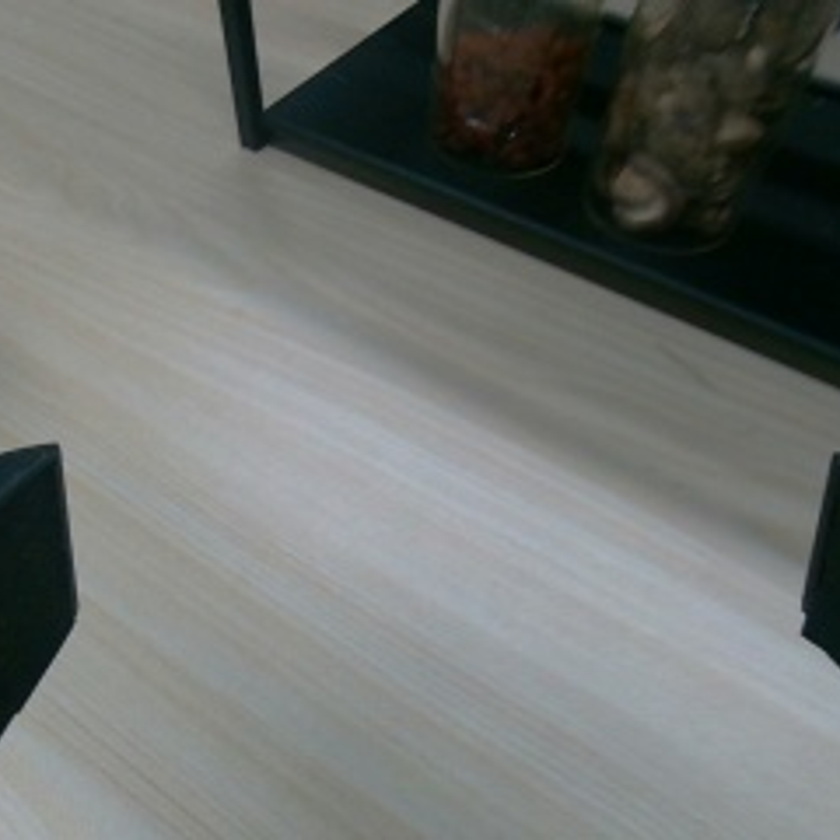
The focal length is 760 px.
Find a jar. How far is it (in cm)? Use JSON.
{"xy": [512, 47], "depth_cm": 29.2}
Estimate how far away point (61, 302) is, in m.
0.303
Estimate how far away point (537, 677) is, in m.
0.216
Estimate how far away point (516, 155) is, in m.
0.328
